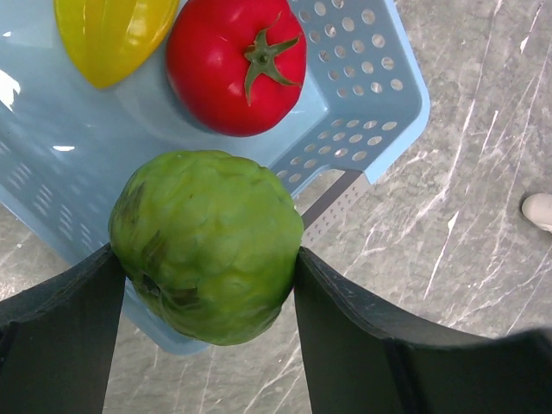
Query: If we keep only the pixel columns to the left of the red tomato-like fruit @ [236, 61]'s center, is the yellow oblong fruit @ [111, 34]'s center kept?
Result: yes
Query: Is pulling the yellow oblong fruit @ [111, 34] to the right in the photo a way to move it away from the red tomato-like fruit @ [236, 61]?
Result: no
